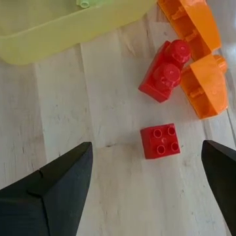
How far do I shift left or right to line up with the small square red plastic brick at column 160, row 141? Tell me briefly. 17 mm to the right.
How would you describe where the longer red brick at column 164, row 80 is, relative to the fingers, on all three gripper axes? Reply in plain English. 21 mm to the right, 15 mm up and 116 mm forward, gripper frame.
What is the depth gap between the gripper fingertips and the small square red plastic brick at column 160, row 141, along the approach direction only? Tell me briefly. 95 mm.
